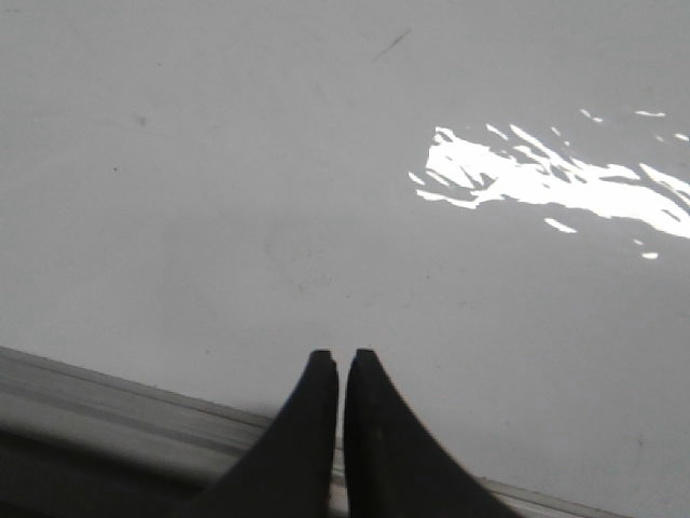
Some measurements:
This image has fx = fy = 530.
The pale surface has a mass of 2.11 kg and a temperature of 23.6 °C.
Q1. Distance of the glossy white flat whiteboard at (x=216, y=195) from the lens (millimetres)?
A1. 178

Q2. Distance of point (x=84, y=185) from the lens (millimetres)?
A2. 180

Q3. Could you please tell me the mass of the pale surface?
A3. 2.11 kg

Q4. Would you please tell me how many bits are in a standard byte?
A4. Eight bits

Q5. What's the distance from my viewpoint to point (x=518, y=481) (millimetres)?
A5. 151

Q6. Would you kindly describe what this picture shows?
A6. A pale, glossy flat surface with a bright patch of reflected light and a metallic-looking edge, with two dark gripper fingers reaching in from the bottom.

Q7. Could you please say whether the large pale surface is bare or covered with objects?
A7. Bare

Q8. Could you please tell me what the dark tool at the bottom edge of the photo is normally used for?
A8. Gripping and picking up objects

